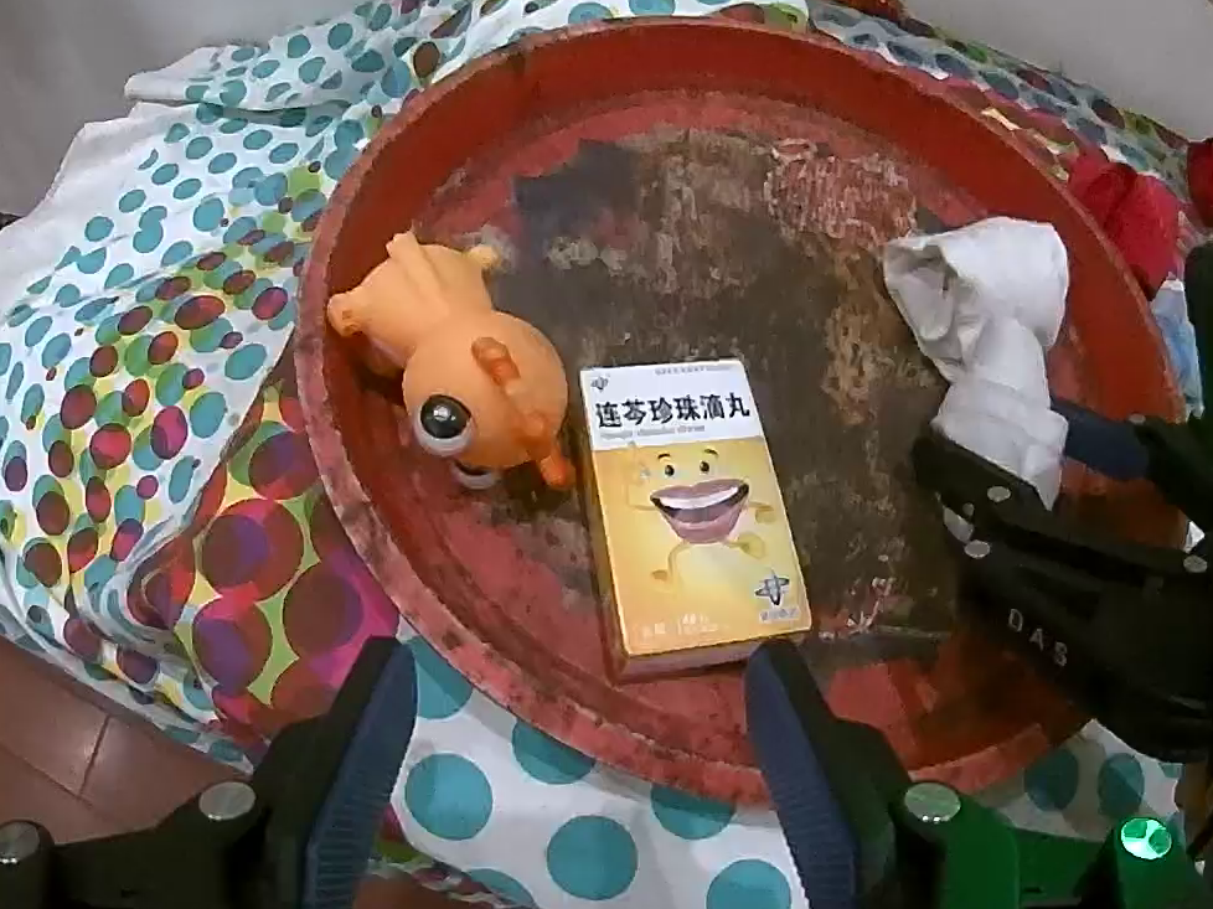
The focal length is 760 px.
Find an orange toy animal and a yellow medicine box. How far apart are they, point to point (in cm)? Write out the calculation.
Orange toy animal: at (468, 362), depth ≈ 19.1 cm
Yellow medicine box: at (691, 511), depth ≈ 20.0 cm
Offset in the image plane ≈ 6.9 cm
Depth offset = 20.0 − 19.1 = 0.9 cm
Straight-line distance = √(offset in the image plane² + depth offset²) = √(6.9² + 0.9²) = 7.0 cm
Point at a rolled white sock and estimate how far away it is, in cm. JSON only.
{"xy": [976, 300], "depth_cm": 23.2}
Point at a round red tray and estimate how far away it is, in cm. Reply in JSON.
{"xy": [344, 238], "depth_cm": 23.3}
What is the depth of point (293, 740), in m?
0.09
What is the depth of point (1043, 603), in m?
0.15
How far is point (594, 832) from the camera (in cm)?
18.6
